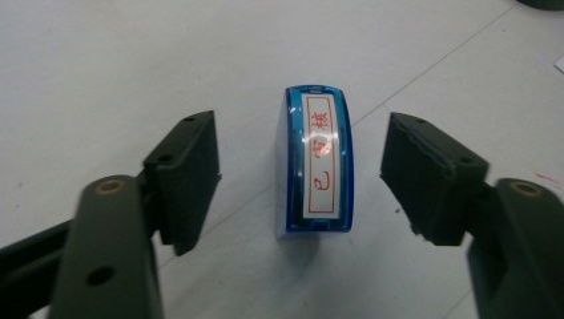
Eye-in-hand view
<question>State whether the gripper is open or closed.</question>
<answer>The gripper is open.</answer>
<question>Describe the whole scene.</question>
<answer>A small blue object with a white label bearing red characters stands on a pale surface. Two black gripper fingers reach in from the left and right sides, with the object between them. Parts of other items show at the upper right edge, and there are faint lines and marks on the surface.</answer>
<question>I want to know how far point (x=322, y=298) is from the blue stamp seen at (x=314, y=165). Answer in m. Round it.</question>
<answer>0.07 metres</answer>
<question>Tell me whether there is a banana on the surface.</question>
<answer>No, there isn't one.</answer>
